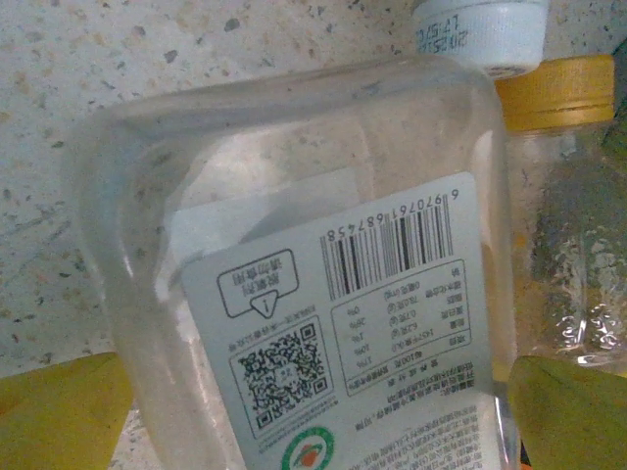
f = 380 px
Operator: Identify the direction, left or right, in which the yellow cap at pixel x=558, y=93 must move to be horizontally centred in the picture.
[A] right
[B] left
Robot: B
Operator: On which side of the pale cap at pixel x=480, y=33 does the gripper appear in the picture, right or left?
[A] left
[B] right
Robot: A
